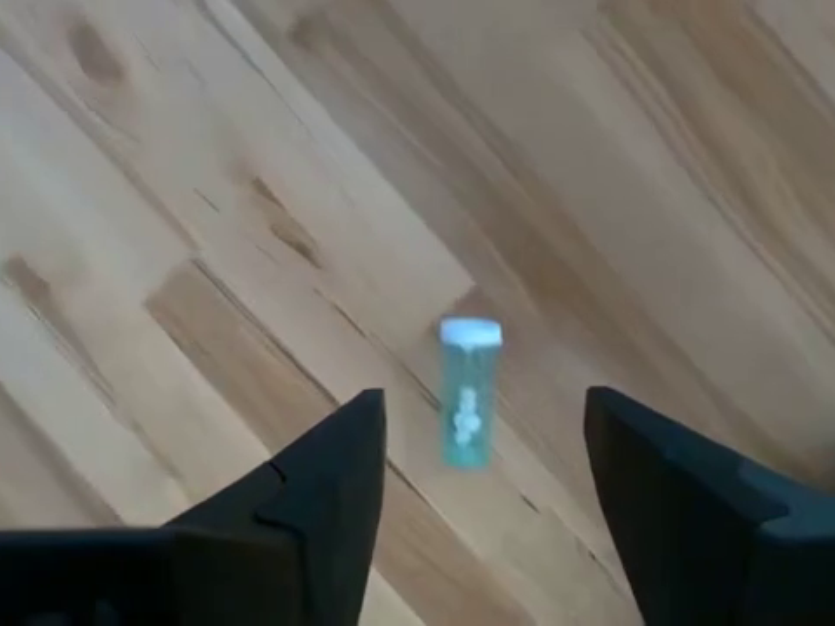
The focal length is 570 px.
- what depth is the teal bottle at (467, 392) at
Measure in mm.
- 269 mm, roughly.
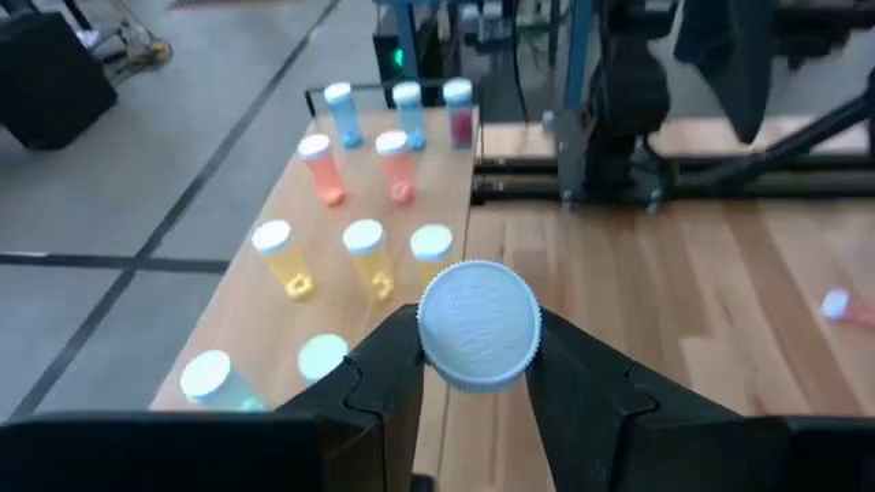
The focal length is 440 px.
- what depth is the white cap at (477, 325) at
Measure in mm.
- 91 mm, roughly.
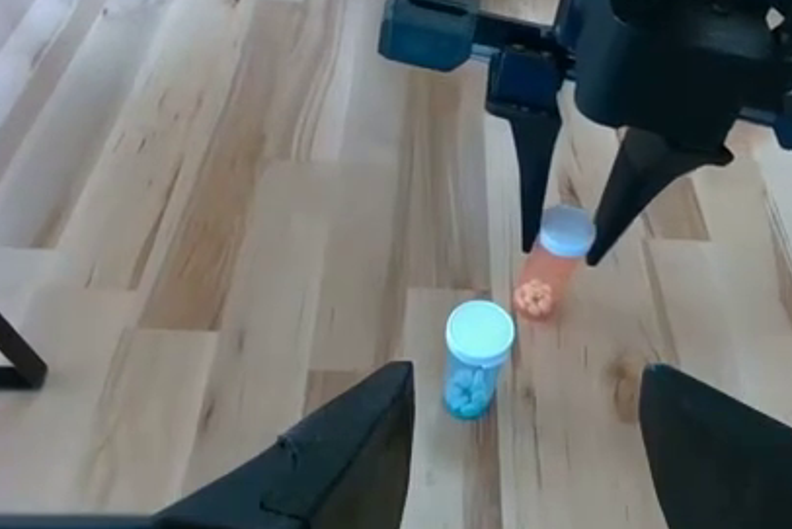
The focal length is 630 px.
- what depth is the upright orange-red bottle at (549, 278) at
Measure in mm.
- 298 mm, roughly.
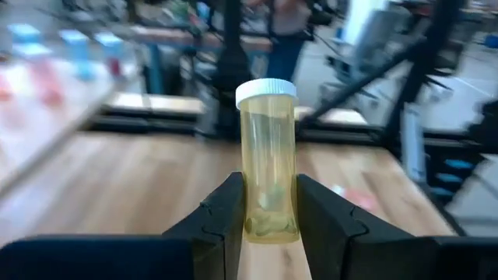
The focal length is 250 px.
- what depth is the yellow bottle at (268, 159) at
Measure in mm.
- 101 mm, roughly.
